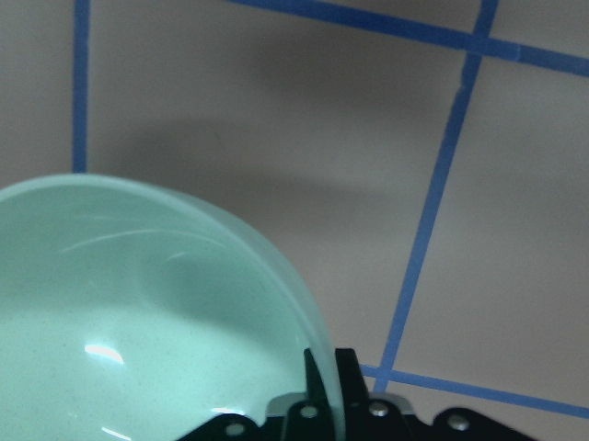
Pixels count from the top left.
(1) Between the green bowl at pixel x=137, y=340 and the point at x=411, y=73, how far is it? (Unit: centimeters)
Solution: 20.7 cm
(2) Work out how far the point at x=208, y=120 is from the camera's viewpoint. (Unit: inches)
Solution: 10.5 in
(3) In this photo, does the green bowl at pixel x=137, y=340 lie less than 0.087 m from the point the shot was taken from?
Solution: no
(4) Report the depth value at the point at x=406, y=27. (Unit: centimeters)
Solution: 24.6 cm
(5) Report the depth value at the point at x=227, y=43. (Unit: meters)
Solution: 0.254 m
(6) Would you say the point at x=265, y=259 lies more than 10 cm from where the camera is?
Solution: yes
